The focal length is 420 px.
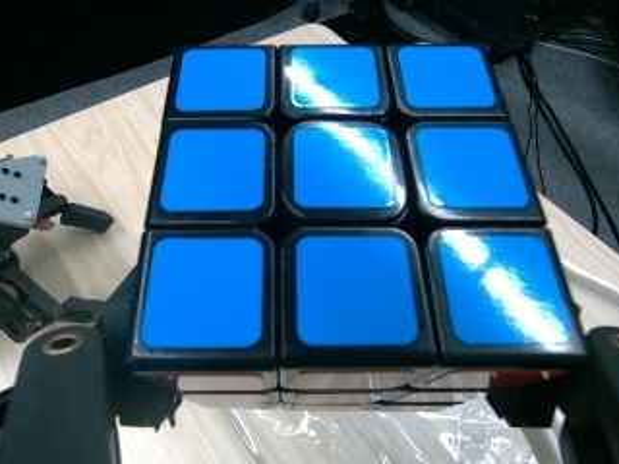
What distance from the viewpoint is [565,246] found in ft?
1.394

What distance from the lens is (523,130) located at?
1.466 m

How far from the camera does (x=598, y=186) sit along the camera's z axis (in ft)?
4.453

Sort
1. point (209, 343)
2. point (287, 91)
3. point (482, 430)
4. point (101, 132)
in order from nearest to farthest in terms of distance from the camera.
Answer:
point (209, 343) → point (287, 91) → point (482, 430) → point (101, 132)

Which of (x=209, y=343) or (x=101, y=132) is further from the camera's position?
(x=101, y=132)

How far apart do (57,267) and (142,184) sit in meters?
0.113

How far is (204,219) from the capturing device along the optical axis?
7.0 centimetres

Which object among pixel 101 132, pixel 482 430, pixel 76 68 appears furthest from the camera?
pixel 76 68

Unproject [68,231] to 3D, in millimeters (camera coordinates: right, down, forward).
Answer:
(-227, -1, 382)

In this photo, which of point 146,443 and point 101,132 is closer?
point 146,443

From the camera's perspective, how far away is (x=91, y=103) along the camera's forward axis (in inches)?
49.95

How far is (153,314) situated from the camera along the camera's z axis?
0.203ft

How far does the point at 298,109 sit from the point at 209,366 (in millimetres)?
51

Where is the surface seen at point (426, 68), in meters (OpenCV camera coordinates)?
(0.024, -0.034, 0.089)

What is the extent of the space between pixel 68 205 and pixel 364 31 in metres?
1.584

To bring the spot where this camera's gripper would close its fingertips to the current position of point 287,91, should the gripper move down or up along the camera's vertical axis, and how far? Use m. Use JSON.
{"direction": "up", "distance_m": 0.035}

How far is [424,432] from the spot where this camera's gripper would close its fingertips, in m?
0.263

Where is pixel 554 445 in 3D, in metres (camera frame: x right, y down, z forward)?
(0.179, 0.157, 0.318)

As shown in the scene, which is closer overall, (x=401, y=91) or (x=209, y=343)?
(x=209, y=343)

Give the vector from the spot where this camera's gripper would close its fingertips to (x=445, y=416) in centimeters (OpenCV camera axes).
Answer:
(10.1, 13.4, 21.3)

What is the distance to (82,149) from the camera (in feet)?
1.428

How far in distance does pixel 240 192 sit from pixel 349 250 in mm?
21

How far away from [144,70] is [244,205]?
4.692 feet

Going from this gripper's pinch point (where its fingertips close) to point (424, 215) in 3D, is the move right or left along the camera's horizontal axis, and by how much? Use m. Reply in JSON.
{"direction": "right", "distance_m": 0.018}

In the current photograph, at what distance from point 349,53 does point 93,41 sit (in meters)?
1.221

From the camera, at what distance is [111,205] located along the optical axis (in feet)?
1.316

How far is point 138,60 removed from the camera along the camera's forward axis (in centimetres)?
121.4
